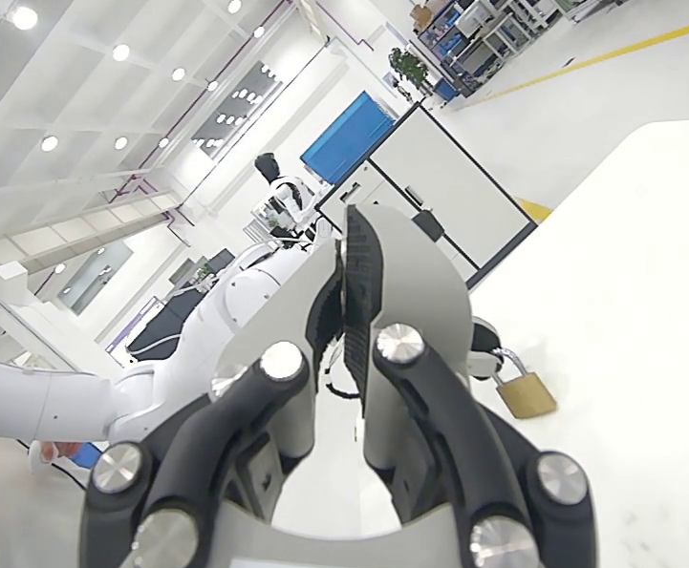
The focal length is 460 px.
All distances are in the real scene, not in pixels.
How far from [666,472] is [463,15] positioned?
228.18 inches

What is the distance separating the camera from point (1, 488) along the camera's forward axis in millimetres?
896

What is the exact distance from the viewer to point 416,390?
8.2cm

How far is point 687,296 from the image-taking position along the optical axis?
1.171ft

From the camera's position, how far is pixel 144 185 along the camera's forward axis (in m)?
5.775

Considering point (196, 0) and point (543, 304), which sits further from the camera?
point (196, 0)

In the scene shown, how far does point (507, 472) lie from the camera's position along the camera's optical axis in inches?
2.74

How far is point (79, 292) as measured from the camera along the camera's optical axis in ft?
17.985

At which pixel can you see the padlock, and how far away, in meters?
[527,392], 0.417 meters

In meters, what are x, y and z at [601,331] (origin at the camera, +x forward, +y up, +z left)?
(0.409, -0.040, -0.223)

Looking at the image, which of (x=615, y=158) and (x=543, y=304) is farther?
(x=615, y=158)

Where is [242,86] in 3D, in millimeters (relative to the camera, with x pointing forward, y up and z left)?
(5603, 2577, 1288)

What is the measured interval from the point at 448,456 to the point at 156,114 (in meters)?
6.219

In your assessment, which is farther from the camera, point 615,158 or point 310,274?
point 615,158

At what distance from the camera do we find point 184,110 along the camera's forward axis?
5616 millimetres

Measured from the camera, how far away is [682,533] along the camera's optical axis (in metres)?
0.260

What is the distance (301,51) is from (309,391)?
6.266m

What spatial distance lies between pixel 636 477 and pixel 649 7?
3923 millimetres
